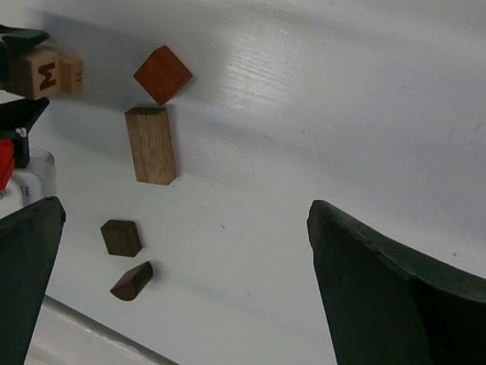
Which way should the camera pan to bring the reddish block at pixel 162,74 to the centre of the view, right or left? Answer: left
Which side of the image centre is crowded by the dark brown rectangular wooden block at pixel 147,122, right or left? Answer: left
